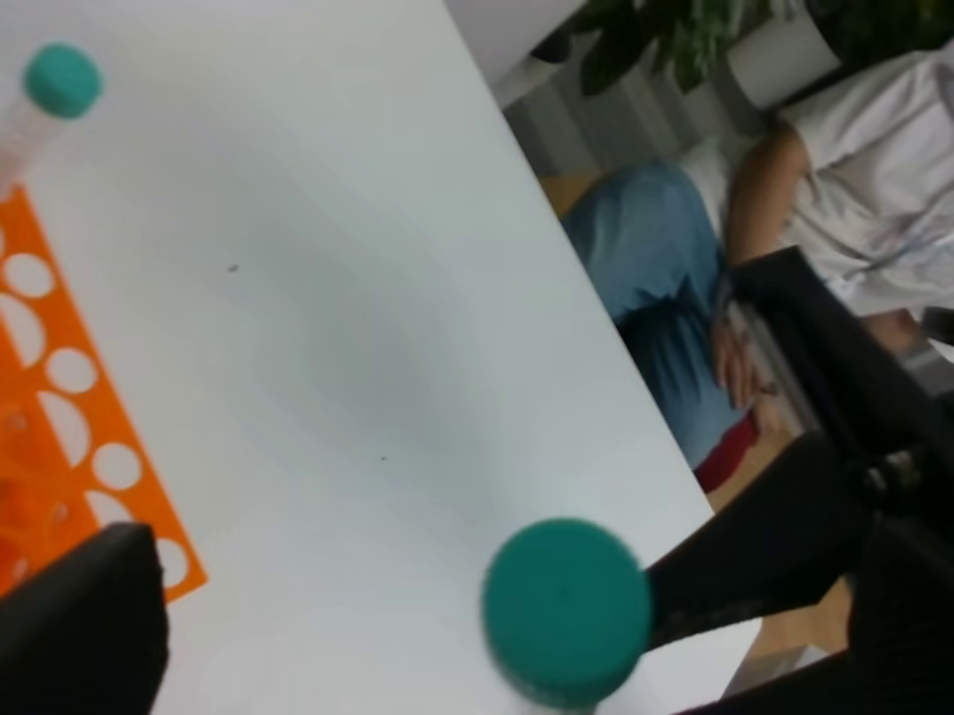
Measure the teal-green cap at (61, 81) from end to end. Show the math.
Real size: about 2.1 cm
Edges: (38, 105), (87, 57)
Size in the image = sqrt((87 - 38)^2 + (105 - 57)^2) = 69 px
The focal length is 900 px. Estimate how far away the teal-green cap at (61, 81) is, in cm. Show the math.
Distance from the camera = focal length * real size / size in the image = 900 * 2.1 / 69 = 27.4 cm
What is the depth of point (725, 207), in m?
1.165
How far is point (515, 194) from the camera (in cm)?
64.2
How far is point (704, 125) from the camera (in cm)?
259.3
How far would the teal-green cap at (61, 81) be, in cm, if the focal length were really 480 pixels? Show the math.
Distance from the camera = focal length * real size / size in the image = 480 * 2.1 / 69 = 14.6 cm
